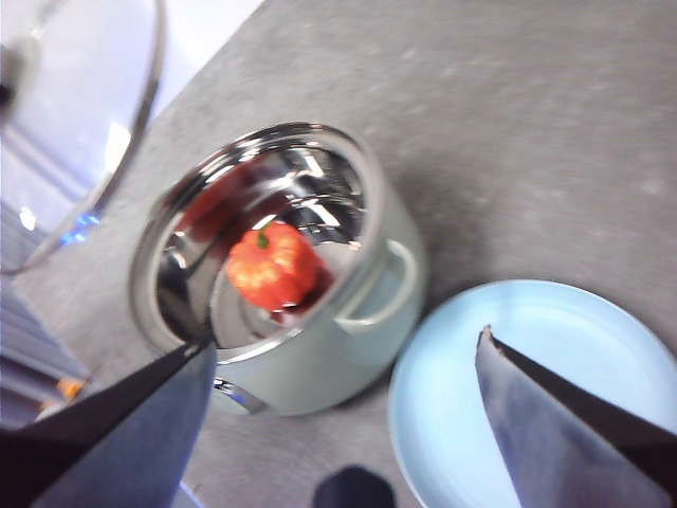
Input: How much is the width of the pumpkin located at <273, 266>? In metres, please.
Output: 0.080
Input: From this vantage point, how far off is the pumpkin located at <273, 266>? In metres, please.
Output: 0.400
